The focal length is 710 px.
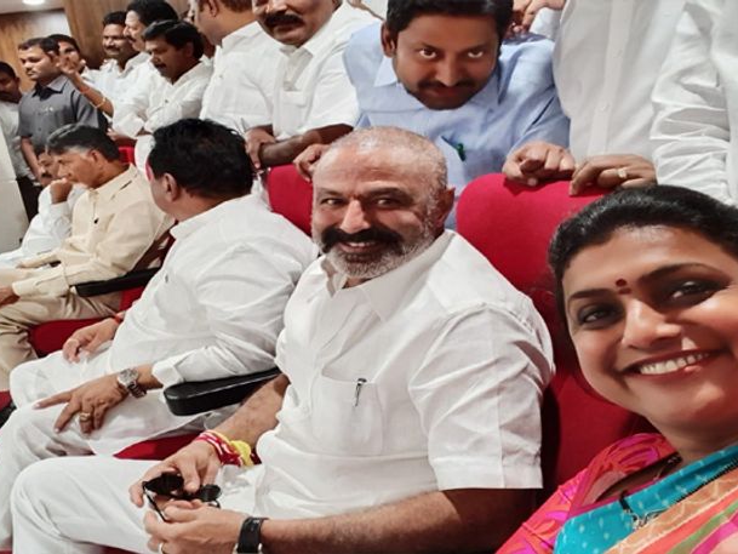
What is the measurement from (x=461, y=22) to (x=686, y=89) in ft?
1.55

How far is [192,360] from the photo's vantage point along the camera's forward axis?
1736 millimetres

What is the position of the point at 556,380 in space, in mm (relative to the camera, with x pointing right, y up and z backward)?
(322, -177, -1243)

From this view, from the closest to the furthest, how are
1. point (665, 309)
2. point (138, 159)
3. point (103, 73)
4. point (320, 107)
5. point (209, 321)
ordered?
point (665, 309)
point (209, 321)
point (320, 107)
point (138, 159)
point (103, 73)

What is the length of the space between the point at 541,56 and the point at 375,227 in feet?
2.11

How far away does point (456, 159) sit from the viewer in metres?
1.65

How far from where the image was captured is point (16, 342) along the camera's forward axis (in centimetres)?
271

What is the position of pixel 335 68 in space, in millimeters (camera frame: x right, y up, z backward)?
(-111, 678, -2318)

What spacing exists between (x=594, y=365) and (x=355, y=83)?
144 centimetres

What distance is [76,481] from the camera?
1.51 metres

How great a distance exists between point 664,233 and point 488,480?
0.45 metres

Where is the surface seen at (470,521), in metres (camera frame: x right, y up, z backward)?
(0.15, -0.37, -1.08)

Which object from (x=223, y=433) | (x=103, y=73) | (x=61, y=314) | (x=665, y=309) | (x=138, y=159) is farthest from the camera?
(x=103, y=73)

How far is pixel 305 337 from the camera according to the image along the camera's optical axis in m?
1.37

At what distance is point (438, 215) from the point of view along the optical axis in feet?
4.25

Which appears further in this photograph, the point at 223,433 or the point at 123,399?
the point at 123,399

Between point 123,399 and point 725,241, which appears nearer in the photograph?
point 725,241

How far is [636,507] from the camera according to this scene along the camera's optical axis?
0.83m

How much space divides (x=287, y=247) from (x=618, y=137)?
33.2 inches

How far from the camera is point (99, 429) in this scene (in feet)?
6.02

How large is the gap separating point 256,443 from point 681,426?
0.98 meters

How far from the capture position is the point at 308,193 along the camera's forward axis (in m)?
2.01

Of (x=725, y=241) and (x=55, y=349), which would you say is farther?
(x=55, y=349)
